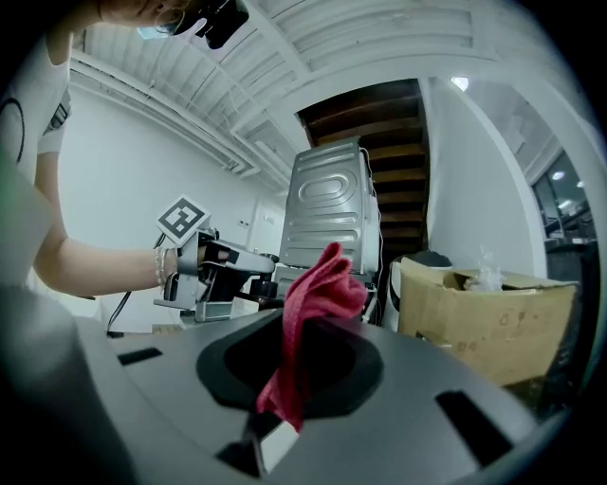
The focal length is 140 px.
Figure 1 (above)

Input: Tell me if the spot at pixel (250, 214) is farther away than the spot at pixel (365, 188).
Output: yes
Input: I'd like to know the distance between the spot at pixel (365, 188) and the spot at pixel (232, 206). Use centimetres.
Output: 197.4 cm
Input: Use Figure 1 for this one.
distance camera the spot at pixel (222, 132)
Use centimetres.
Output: 145.6 cm
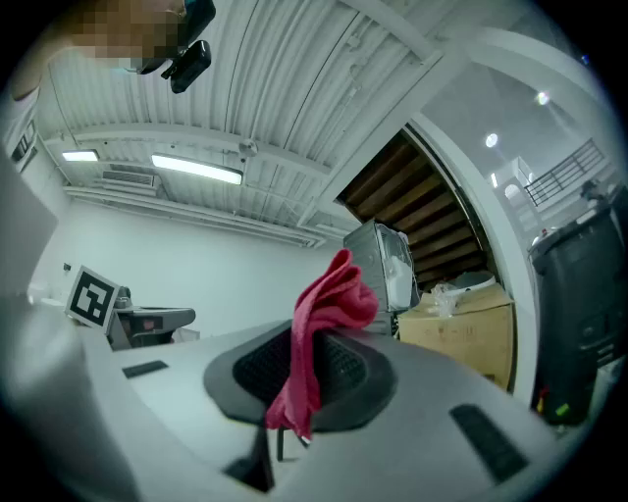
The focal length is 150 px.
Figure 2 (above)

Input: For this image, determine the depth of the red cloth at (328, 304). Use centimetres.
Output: 10.1 cm
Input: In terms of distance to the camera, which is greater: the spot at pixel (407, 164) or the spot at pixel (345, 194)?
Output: the spot at pixel (345, 194)
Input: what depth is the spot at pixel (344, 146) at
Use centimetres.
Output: 150.5 cm
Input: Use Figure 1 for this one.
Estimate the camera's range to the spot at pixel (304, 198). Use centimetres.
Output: 83.9 cm
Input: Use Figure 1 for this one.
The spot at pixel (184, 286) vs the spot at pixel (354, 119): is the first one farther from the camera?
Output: no
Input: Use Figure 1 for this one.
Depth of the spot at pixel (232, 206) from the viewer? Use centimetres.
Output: 210.6 cm
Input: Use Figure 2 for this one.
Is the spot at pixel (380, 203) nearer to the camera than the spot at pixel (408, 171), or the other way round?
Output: the spot at pixel (408, 171)
